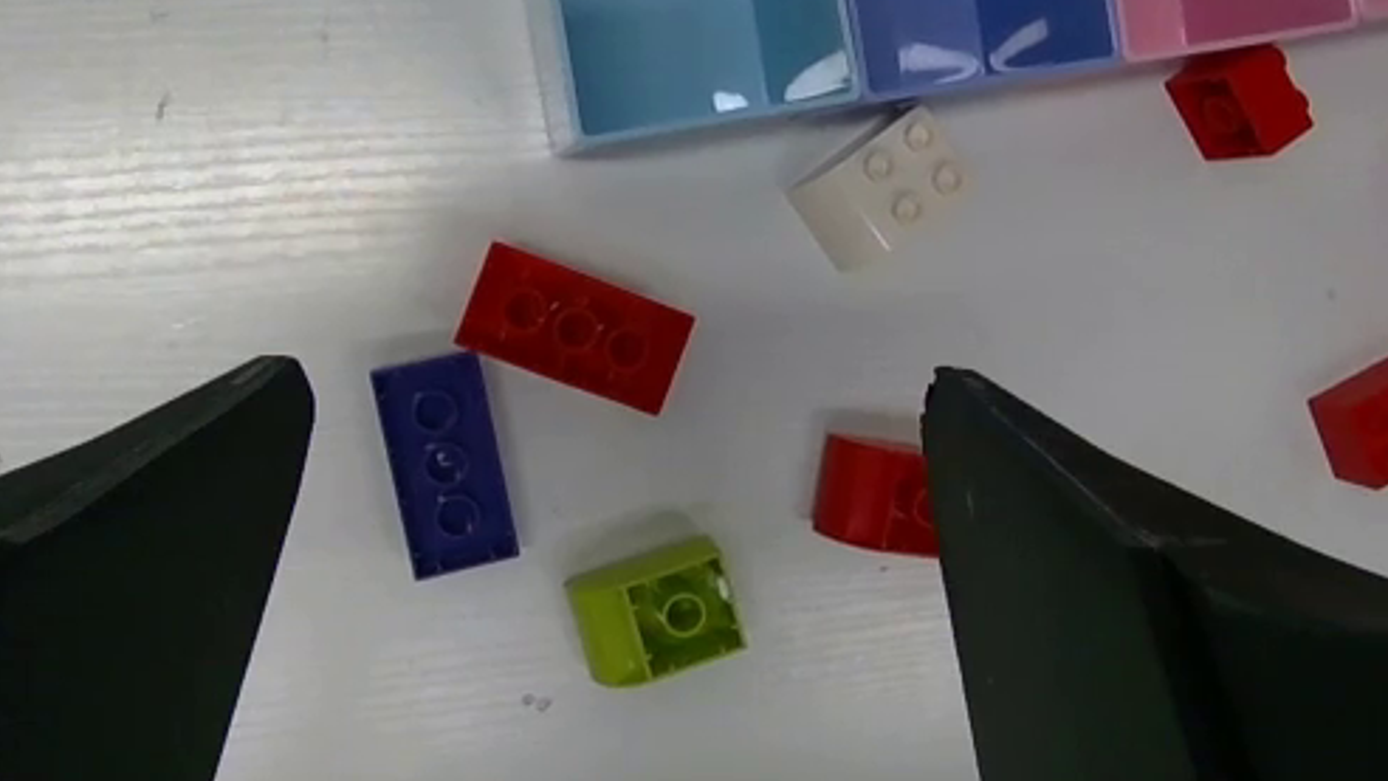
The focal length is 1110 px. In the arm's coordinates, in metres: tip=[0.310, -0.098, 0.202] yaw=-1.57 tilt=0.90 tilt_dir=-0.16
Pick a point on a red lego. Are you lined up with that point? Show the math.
Red lego: pixel (576, 328)
Going straight down, the gripper lands at: (509, 324)
Error right in the image ≈ 0.020 m
Error up in the image ≈ -0.002 m
Image right, in the arm's axes = (cos(yaw), sin(yaw)) = (cos(-1.57), sin(-1.57)) = (0.001, -1.000)
Image up, in the arm's axes = (-sin(yaw), cos(yaw)) = (1.000, 0.001)
Move = error right × image right + error up × image up = 0.020 × (0.001, -1.000) + (-0.002) × (1.000, 0.001) = (-0.002, -0.020) m
Goal = tip + move = (0.310, -0.098) + (-0.002, -0.020) = (0.308, -0.118) m
Length of the move = √((-0.002)² + (-0.020)²) = 0.02010 m
Lined up (within 0.02 m)? 0.02010 ≥ 0.02, so no
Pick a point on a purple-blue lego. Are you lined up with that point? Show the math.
Purple-blue lego: pixel (444, 466)
Going straight down, the gripper lands at: (509, 324)
Error right in the image ≈ -0.018 m
Error up in the image ≈ -0.043 m
Image right, in the arm's axes = (cos(yaw), sin(yaw)) = (cos(-1.57), sin(-1.57)) = (0.001, -1.000)
Image up, in the arm's axes = (-sin(yaw), cos(yaw)) = (1.000, 0.001)
Move = error right × image right + error up × image up = -0.018 × (0.001, -1.000) + (-0.043) × (1.000, 0.001) = (-0.043, 0.018) m
Goal = tip + move = (0.310, -0.098) + (-0.043, 0.018) = (0.267, -0.080) m
Length of the move = √((-0.043)² + 0.018²) = 0.047 m
Lined up (within 0.02 m)? 0.047 ≥ 0.02, so no
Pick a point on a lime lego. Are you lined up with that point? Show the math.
Lime lego: pixel (661, 607)
Going straight down, the gripper lands at: (509, 324)
Error right in the image ≈ 0.046 m
Error up in the image ≈ -0.084 m
Image right, in the arm's axes = (cos(yaw), sin(yaw)) = (cos(-1.57), sin(-1.57)) = (0.001, -1.000)
Image up, in the arm's axes = (-sin(yaw), cos(yaw)) = (1.000, 0.001)
Move = error right × image right + error up × image up = 0.046 × (0.001, -1.000) + (-0.084) × (1.000, 0.001) = (-0.084, -0.046) m
Goal = tip + move = (0.310, -0.098) + (-0.084, -0.046) = (0.226, -0.144) m
Length of the move = √((-0.084)² + (-0.046)²) = 0.096 m
Lined up (within 0.02 m)? 0.096 ≥ 0.02, so no
